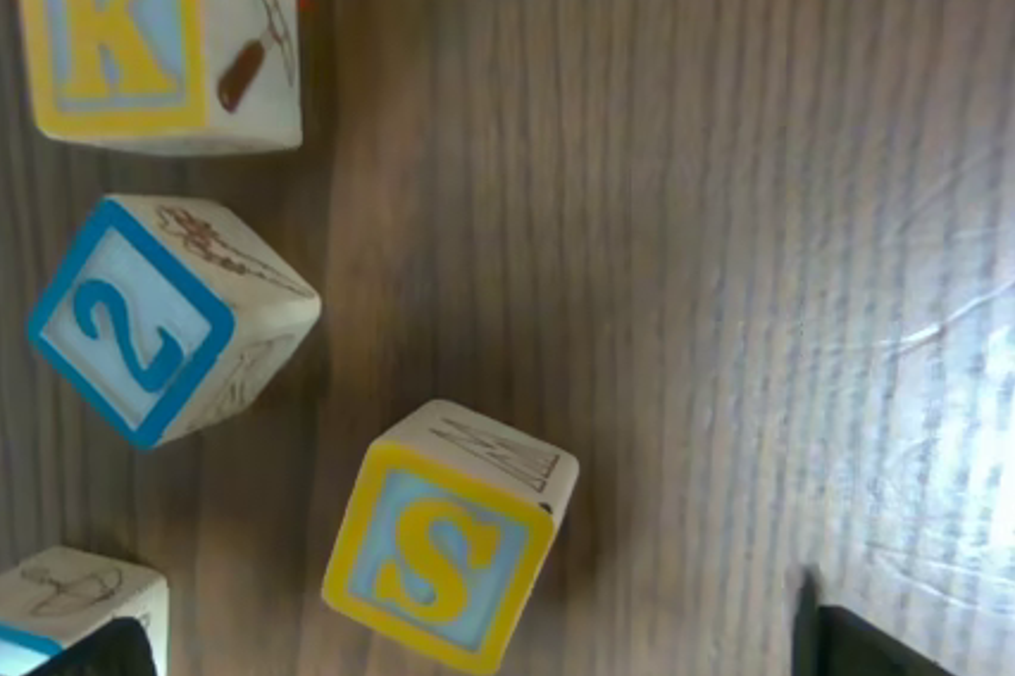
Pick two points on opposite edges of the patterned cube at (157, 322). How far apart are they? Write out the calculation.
Actual size: about 4.0 cm
Endpoints: (86, 398), (247, 228)
Apparent size = sqrt((247 - 86)^2 + (398 - 228)^2) = 234 px
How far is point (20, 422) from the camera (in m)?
0.169
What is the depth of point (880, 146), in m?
0.117
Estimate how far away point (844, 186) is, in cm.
12.0
